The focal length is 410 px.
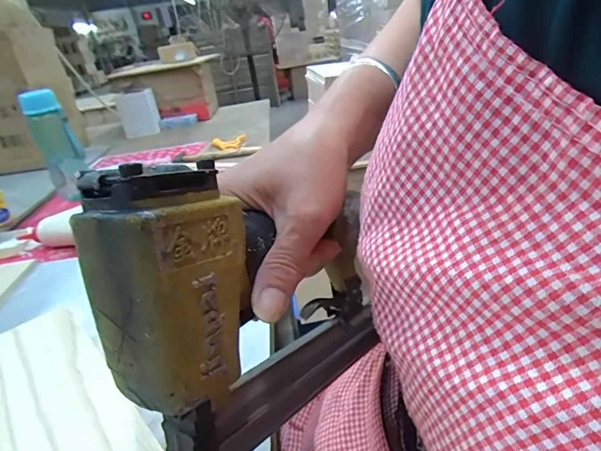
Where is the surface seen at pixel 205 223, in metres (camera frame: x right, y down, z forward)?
(-0.040, -0.001, 0.172)

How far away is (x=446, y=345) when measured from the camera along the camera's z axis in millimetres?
139

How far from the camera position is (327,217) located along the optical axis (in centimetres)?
22.3

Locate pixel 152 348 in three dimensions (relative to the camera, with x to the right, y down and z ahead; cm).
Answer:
(-5.8, 4.8, 16.1)

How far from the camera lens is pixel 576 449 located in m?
0.098

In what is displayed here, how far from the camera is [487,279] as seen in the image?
123mm

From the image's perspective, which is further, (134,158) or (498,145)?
(134,158)

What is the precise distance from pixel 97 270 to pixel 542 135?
16.8 cm

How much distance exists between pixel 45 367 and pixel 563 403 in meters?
0.346

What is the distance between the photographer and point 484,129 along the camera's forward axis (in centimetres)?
13.3

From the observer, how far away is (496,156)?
132 millimetres

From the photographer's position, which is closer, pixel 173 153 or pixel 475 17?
pixel 475 17

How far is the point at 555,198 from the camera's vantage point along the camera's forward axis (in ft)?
0.386

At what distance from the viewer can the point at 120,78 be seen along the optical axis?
1483 millimetres

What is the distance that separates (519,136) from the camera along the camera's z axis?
0.126 metres

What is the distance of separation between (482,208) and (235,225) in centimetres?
10.2

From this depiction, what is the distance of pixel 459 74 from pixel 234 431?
194 mm

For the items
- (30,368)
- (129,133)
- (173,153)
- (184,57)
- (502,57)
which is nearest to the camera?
(502,57)

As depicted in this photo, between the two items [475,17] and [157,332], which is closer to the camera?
[475,17]

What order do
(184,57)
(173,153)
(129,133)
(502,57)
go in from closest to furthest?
(502,57) → (173,153) → (129,133) → (184,57)

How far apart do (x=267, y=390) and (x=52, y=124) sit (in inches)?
35.33

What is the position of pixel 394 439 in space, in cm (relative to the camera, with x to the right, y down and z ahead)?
(6.1, 14.0, 26.6)
